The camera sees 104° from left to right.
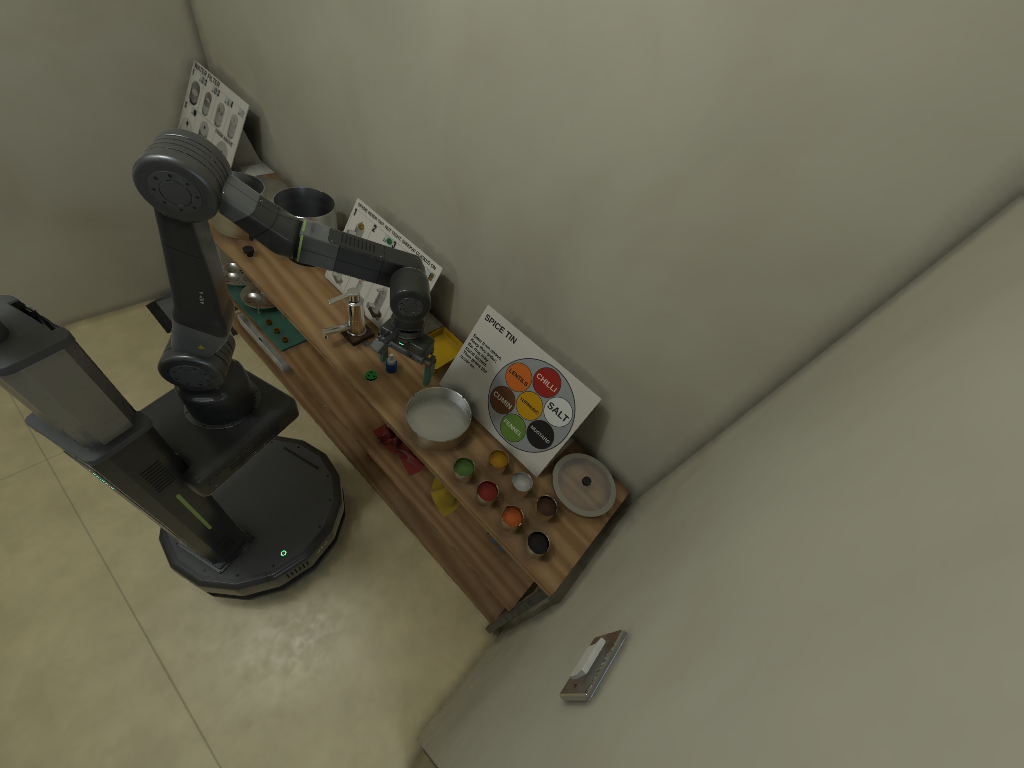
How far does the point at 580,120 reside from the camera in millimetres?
773

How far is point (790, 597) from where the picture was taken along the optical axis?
0.923 ft

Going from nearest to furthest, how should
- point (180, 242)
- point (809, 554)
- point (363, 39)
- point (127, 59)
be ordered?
point (809, 554) < point (180, 242) < point (363, 39) < point (127, 59)

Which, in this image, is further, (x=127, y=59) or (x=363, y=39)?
(x=127, y=59)

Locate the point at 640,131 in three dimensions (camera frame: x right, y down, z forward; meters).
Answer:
(0.231, -0.453, 0.713)

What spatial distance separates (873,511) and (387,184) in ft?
4.539

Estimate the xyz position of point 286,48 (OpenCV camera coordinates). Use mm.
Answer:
(-720, -1072, 1269)

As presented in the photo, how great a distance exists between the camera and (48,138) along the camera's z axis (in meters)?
1.484

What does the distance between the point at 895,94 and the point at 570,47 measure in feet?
1.648

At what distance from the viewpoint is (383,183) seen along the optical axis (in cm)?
127.3

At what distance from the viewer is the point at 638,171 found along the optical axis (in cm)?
74.8

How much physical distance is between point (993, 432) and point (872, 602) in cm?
13.0

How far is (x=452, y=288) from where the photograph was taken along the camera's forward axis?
1299mm

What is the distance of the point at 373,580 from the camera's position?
61.80 inches

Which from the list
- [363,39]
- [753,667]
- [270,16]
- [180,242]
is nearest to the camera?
[753,667]

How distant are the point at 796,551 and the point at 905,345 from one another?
0.291 metres

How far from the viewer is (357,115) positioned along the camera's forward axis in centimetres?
119.8

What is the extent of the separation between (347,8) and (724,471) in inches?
55.25

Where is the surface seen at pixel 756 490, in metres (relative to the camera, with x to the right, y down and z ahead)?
(0.294, 0.128, 0.478)

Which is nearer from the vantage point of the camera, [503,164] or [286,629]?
[503,164]

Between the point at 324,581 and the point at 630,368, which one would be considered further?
the point at 324,581

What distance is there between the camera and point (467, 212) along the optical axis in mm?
1091

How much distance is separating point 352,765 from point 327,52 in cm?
216.3
